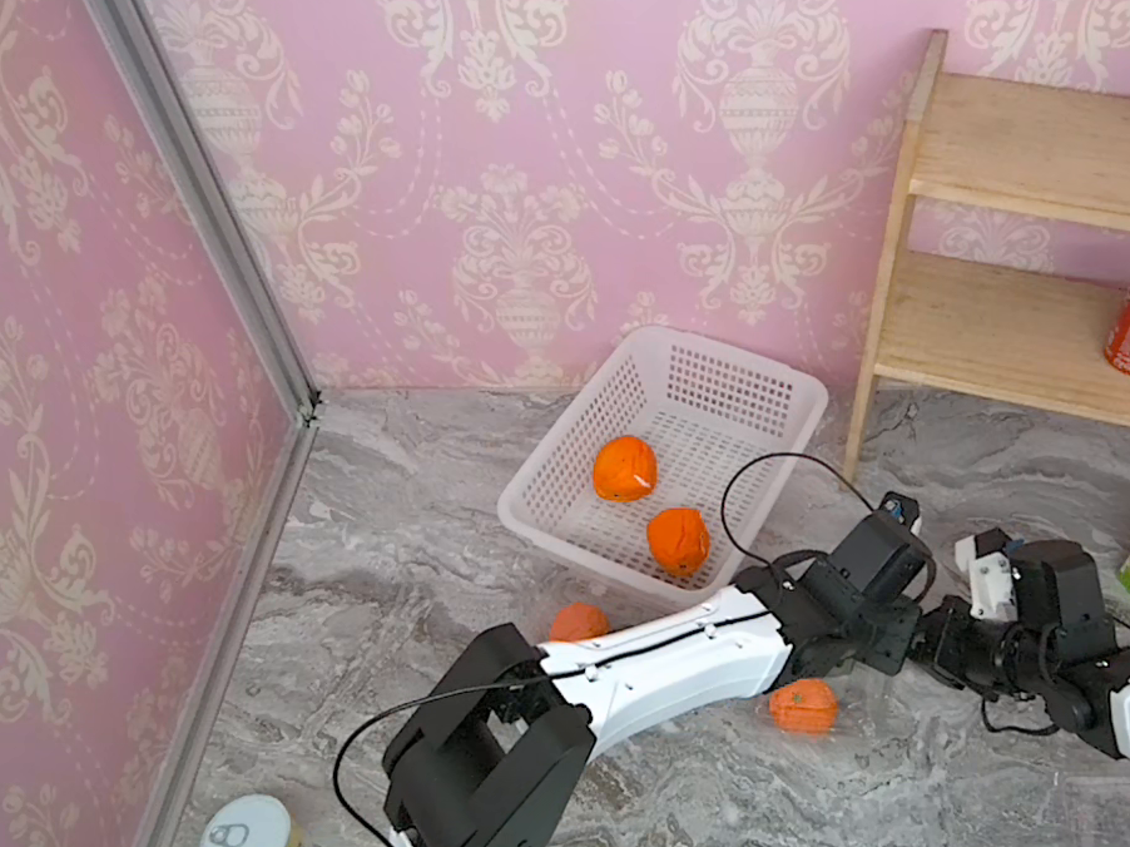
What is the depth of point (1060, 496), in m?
1.129
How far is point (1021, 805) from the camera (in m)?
0.887
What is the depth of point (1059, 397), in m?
0.935
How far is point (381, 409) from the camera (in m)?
1.217
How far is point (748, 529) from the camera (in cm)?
96.2
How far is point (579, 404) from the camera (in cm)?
108.3
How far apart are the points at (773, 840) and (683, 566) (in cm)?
29.3
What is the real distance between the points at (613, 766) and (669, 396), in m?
0.480
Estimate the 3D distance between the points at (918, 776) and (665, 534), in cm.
35.5
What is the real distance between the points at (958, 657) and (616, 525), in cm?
44.2
